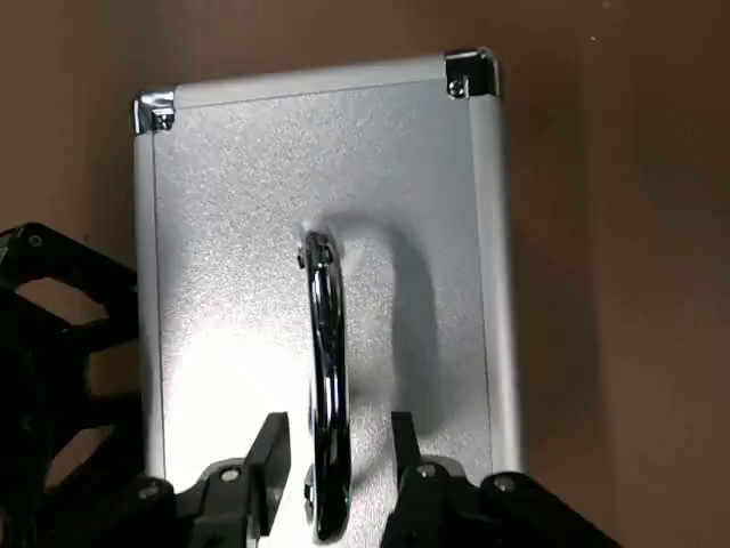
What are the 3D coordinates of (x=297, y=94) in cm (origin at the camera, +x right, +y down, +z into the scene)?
(-2.8, -7.4, 17.8)

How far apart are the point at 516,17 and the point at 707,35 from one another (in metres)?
0.130

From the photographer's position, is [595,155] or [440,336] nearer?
[440,336]

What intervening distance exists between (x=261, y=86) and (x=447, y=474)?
15.9cm

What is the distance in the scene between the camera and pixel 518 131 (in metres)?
0.319

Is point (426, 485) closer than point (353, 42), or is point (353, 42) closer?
point (426, 485)

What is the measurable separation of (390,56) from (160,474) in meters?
0.309

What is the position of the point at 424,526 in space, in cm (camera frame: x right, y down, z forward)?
(1.1, 4.6, 8.1)

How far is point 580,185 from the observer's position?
12.31 inches

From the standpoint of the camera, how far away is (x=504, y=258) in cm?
16.8

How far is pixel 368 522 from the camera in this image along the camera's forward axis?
169 mm

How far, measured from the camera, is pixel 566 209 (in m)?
0.313

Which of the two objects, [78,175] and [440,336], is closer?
[440,336]

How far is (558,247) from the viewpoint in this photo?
1.027 ft

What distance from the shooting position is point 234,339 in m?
0.177

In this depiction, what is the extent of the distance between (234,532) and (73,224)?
0.367 m

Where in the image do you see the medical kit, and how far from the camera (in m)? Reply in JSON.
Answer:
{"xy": [491, 263], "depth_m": 0.167}

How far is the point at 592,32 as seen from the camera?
1.035 feet

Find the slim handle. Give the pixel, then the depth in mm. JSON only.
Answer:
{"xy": [325, 365], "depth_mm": 147}
